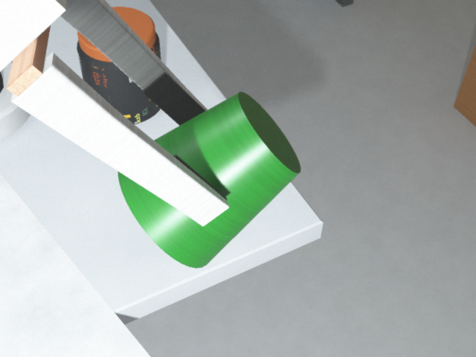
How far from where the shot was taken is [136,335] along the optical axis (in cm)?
157.9

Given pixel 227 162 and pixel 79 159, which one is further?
pixel 79 159

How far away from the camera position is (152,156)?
0.299 metres

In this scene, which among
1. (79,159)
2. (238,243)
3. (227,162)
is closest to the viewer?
(227,162)

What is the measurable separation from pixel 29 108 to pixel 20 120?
0.483 m

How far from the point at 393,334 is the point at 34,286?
3.871ft

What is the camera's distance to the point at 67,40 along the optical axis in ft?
2.761

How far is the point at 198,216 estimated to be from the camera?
33.3cm

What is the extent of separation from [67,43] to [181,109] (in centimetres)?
49.5

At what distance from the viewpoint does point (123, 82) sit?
0.686 meters

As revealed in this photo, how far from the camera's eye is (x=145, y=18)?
69.8 centimetres

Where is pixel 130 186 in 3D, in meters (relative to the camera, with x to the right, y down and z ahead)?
(-0.059, 0.004, 0.357)

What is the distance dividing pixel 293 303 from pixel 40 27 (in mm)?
1444

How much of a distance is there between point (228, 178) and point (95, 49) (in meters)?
0.370

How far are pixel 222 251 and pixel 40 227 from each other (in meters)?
0.180

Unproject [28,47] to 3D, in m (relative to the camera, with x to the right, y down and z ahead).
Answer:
(-0.087, -0.054, 0.272)

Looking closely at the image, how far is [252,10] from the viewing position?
248.6 cm

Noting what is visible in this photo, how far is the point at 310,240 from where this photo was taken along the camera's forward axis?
2.198 feet

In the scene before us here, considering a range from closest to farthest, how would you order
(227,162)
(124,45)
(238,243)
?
1. (227,162)
2. (124,45)
3. (238,243)

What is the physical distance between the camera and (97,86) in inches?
27.39

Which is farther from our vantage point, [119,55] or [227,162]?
[119,55]

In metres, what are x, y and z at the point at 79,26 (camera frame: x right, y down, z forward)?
(-0.088, -0.084, 0.364)

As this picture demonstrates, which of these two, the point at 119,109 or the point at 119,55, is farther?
the point at 119,109
